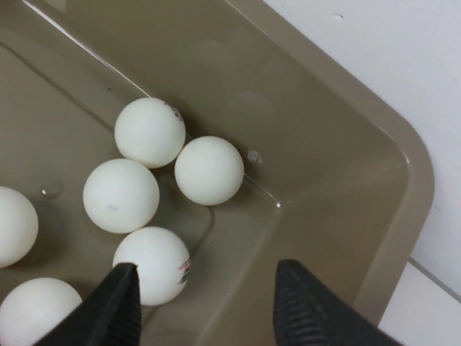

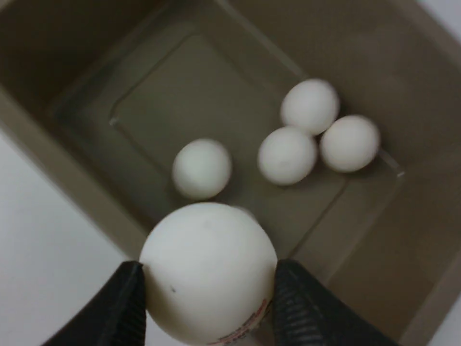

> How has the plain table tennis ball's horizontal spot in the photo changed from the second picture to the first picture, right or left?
left
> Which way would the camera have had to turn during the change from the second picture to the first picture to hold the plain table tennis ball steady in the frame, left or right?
left
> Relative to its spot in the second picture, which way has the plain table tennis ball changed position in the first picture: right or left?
left
